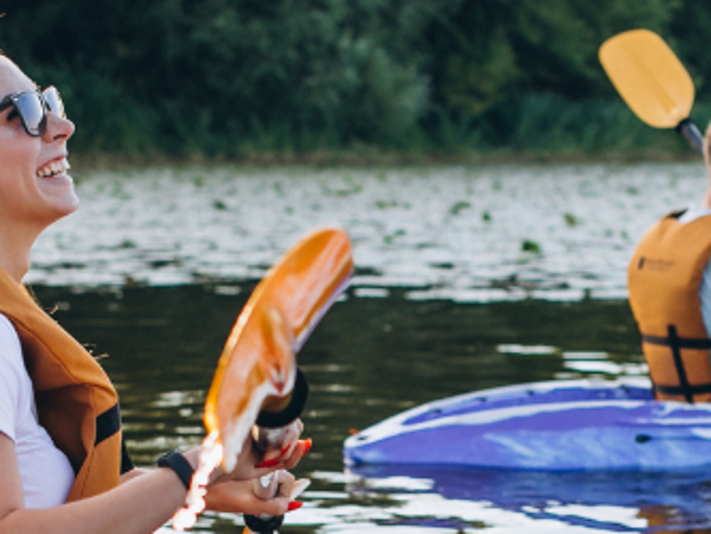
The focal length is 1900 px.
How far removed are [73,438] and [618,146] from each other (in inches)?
1138

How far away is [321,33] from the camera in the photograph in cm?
2712

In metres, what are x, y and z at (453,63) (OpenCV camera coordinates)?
(1.73, -3.58, 33.33)

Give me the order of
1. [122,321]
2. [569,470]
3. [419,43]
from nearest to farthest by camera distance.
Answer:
[569,470] < [122,321] < [419,43]

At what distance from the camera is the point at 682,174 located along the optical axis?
82.0ft

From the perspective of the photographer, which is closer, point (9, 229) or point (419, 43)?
point (9, 229)

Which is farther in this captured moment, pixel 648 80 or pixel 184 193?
pixel 184 193

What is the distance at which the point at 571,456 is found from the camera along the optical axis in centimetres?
543

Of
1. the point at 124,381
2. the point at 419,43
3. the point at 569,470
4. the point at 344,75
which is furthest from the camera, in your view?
the point at 419,43

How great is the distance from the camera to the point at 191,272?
35.8ft

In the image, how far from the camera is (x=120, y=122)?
26651 millimetres

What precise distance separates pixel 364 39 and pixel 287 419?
86.1 ft

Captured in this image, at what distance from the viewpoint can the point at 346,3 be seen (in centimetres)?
2809

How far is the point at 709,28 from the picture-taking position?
38632 millimetres

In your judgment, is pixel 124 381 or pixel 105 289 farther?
pixel 105 289

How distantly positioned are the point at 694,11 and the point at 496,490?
3451 cm

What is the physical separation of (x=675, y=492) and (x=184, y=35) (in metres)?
23.2

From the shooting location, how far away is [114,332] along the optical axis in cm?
820

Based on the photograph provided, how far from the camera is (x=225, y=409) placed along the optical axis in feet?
5.26

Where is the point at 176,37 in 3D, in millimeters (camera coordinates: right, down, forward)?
(-2578, -3314, 27643)

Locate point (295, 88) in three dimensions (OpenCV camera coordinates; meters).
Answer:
(-0.85, -2.57, 27.49)

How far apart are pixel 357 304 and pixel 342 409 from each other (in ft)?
9.87

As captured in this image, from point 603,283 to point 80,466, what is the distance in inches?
354
